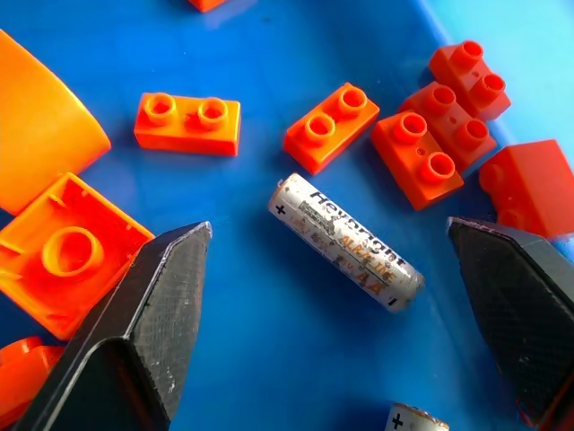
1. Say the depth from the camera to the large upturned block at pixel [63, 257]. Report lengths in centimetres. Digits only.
9.0
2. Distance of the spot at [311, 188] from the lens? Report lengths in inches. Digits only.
4.1
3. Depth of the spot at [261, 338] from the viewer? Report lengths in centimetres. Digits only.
9.9
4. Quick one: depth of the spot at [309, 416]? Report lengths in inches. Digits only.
3.7
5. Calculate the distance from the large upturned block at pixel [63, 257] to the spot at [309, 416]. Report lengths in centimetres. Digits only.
7.7
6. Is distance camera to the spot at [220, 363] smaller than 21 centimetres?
yes
